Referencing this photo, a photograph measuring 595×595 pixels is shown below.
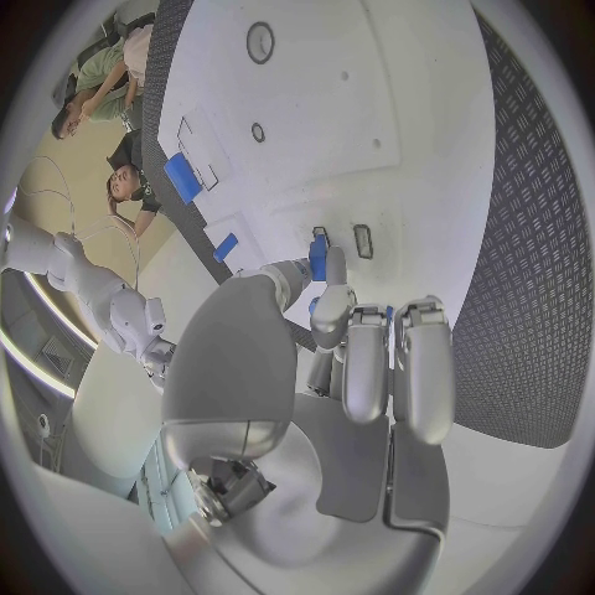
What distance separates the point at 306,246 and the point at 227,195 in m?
0.12

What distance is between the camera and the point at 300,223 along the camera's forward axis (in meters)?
0.14

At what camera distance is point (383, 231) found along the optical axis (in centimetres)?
9.8

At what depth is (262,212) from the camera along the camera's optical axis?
0.17 meters

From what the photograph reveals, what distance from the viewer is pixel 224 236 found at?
0.24 metres

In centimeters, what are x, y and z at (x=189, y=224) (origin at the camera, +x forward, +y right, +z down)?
(37.6, -30.3, -16.2)

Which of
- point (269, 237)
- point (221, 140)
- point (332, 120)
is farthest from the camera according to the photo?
point (269, 237)

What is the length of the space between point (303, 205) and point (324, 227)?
0.02m

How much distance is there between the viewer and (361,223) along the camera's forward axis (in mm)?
104

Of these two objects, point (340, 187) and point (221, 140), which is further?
point (221, 140)

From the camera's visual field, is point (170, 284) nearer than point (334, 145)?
No

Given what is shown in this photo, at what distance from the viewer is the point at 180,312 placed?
1039 mm

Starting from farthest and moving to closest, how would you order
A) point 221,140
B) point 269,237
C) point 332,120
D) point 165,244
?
1. point 165,244
2. point 269,237
3. point 221,140
4. point 332,120

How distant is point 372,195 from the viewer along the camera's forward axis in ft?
0.30

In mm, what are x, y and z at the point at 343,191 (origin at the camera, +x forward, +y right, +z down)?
(100, 28, -57)

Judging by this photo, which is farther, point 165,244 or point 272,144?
point 165,244

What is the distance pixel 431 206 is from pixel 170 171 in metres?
0.29

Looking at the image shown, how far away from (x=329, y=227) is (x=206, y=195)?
0.21m

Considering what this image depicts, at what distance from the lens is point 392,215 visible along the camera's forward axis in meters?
0.09

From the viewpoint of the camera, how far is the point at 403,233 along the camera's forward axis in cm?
9.5

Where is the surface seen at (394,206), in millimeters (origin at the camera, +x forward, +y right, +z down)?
(86, 56, -45)

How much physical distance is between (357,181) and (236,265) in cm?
24.9

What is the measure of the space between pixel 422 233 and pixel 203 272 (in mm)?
1330
